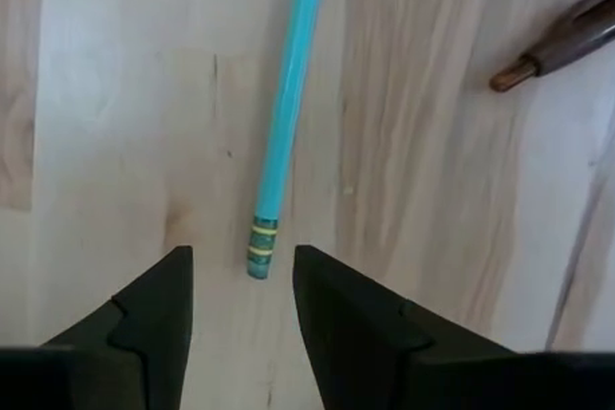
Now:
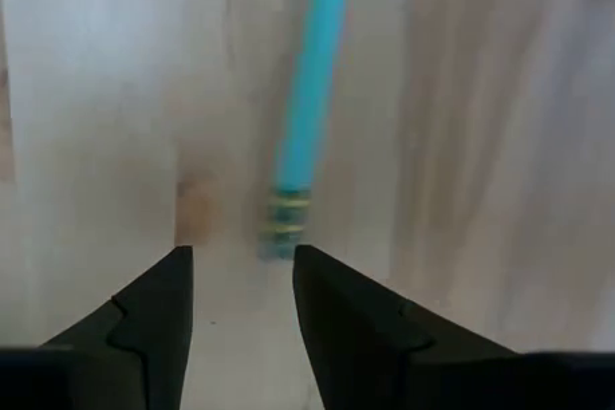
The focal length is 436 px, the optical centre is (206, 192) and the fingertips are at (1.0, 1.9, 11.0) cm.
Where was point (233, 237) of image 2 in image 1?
[214, 261]
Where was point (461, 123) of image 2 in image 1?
[382, 178]
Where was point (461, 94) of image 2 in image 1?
[381, 156]
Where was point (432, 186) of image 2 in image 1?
[363, 226]
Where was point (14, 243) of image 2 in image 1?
[21, 260]
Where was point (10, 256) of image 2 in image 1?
[16, 272]
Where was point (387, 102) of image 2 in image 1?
[330, 160]
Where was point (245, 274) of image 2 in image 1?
[226, 293]
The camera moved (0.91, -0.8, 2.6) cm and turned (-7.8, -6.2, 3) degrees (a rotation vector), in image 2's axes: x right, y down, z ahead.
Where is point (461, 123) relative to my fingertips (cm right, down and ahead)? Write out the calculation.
Match in image 1: (382, 178)
Lens distortion: small
With the camera's turn undone = (382, 178) rotated by (7.8, 6.2, -3) degrees = (440, 104)
Shift in x = 440 − 461 = -21 px
Pixels from centre = 440 − 206 = 234 px
Depth = (focal length × move right − pixels from centre × move ahead) ÷ shift = (436 × 0.91 − 234 × 2.6) ÷ (-21) = (396.76 − 608.4) ÷ (-21) = -211.64 ÷ (-21) = 10.1 cm
Right of the camera = (x − centre x) × depth ÷ focal length = (461 − 206) × 10.1 ÷ 436 = 5.9 cm
Down from the camera = (y − centre y) × depth ÷ focal length = (123 − 192) × 10.1 ÷ 436 = -1.6 cm
From the fingertips = (right, down, depth) − fingertips = (5.9, -1.6, 10.1) − (1.0, 1.9, 11.0) = (4.9, -3.5, -0.9) cm
Between the fingers? no
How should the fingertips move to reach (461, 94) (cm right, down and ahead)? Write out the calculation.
Match in image 1: (381, 156)
Lens distortion: small, but the parallax is too slight for a reliable depth
Depth ≈ 9.8 cm
Right of the camera = (x − centre x) × depth ÷ focal length = (461 − 206) × 9.8 ÷ 436 = 5.7 cm
Down from the camera = (y − centre y) × depth ÷ focal length = (94 − 192) × 9.8 ÷ 436 = -2.2 cm
From the fingertips = (right, down, depth) − fingertips = (5.7, -2.2, 9.8) − (1.0, 1.9, 11.0) = (4.7, -4.1, -1.2) cm
Between the fingers? no
